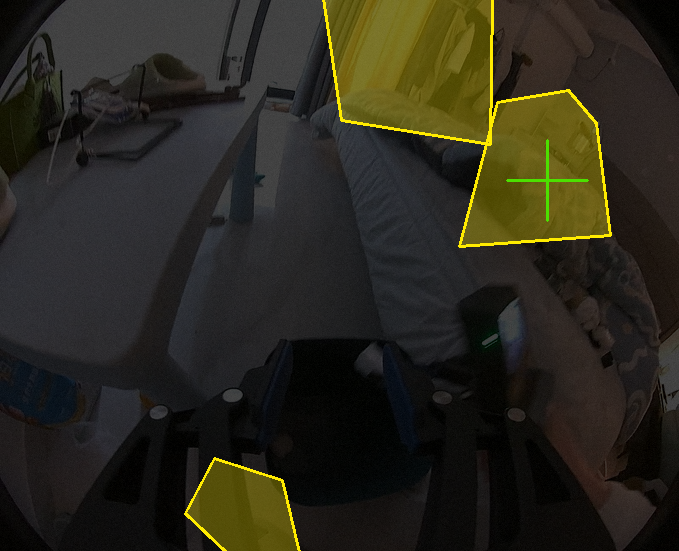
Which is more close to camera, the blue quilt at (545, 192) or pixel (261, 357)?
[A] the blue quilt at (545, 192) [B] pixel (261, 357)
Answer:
A
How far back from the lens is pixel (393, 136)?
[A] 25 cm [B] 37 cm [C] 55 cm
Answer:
C
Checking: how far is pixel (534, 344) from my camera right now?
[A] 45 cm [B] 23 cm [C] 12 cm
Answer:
B
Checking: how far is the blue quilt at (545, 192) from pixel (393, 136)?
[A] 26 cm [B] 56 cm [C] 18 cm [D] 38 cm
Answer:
D
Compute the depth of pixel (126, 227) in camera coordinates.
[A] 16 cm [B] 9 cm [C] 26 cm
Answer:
A
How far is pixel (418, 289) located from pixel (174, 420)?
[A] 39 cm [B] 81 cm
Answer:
A
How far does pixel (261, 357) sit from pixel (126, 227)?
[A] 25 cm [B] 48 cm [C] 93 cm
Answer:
B
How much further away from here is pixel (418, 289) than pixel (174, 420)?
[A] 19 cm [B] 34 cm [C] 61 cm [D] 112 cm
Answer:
B
